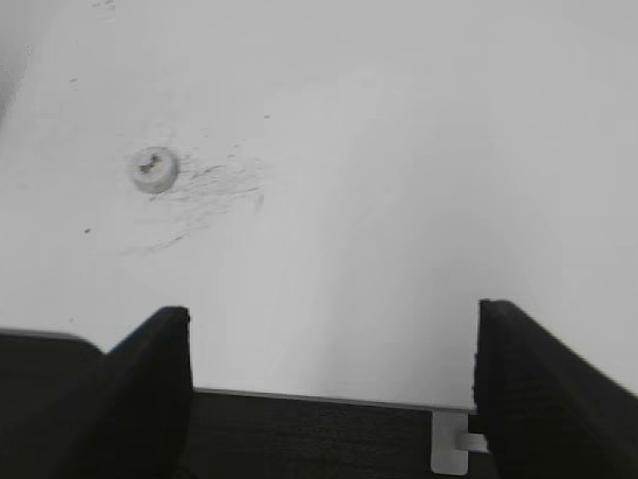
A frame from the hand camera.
Q: Tell me how far into the scene pixel (344,266) sits, measured from the camera. (Unit: centimeters)
A: 34.7 cm
Q: Give me the depth of pixel (231,391). (Unit: centimeters)
A: 32.5 cm
Q: what is distance of the cap to the camera
(Unit: centimeters)
It may not be in the frame, in which case answer "n/a".
A: 37.1 cm
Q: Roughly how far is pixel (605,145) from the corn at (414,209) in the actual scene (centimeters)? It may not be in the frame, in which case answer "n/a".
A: n/a
